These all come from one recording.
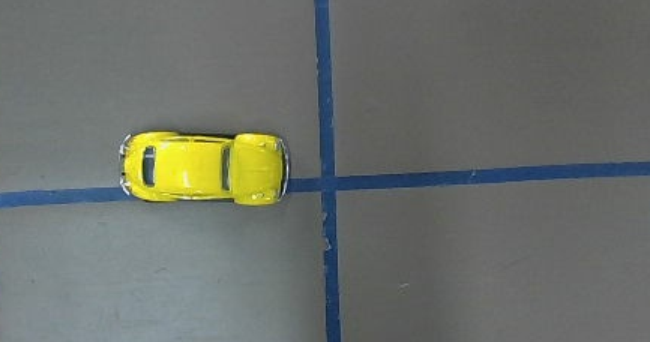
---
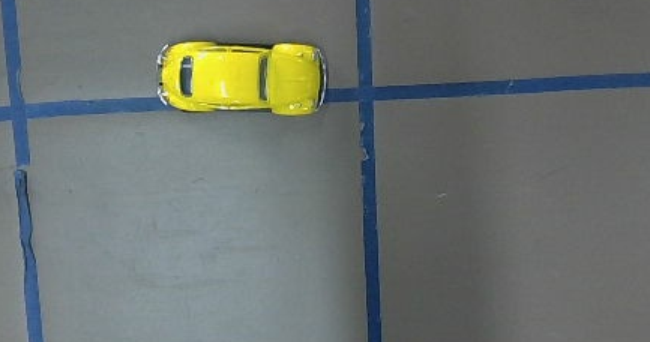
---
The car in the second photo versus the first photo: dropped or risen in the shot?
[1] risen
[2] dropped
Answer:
[1]
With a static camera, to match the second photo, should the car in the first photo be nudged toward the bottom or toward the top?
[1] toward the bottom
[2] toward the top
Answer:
[2]
